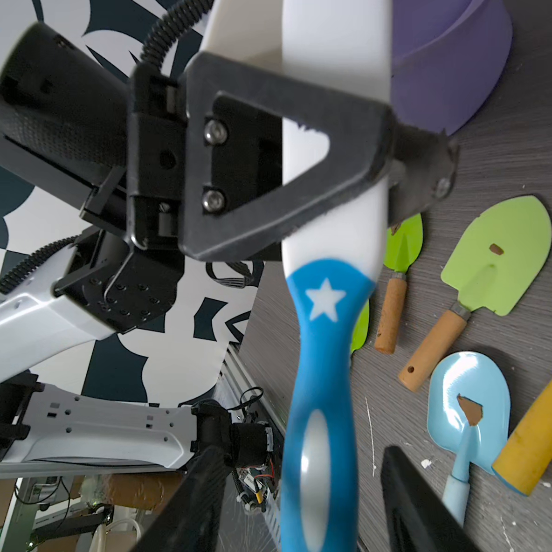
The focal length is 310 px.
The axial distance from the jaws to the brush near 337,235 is 22 millimetres.
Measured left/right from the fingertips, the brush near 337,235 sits 8 millimetres right.
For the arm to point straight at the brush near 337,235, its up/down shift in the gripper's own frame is 59 millimetres up.
